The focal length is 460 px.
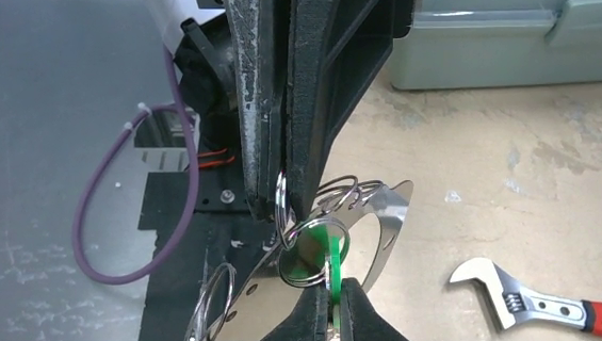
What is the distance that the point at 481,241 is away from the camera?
439 mm

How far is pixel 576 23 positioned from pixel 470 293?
29.8cm

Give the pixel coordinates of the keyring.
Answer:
(281, 210)

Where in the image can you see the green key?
(322, 250)

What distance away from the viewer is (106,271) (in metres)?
0.423

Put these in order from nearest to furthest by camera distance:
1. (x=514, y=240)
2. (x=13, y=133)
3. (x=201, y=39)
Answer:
(x=201, y=39) → (x=514, y=240) → (x=13, y=133)

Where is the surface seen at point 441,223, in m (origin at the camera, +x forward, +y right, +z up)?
(0.451, 0.141, -0.053)

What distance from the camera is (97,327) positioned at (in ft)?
1.290

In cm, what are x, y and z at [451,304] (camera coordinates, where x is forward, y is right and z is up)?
(40.2, 13.6, -12.1)

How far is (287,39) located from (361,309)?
0.222 ft

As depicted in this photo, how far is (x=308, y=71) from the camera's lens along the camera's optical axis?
0.108m

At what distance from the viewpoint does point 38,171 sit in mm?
487

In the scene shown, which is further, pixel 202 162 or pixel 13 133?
pixel 13 133

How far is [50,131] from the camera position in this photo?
1.696 feet

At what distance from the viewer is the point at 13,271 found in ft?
1.389

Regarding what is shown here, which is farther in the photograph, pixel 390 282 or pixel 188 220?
pixel 390 282

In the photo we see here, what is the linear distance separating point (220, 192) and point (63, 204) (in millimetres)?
150

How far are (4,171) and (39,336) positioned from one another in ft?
0.609

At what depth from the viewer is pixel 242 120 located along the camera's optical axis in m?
0.112
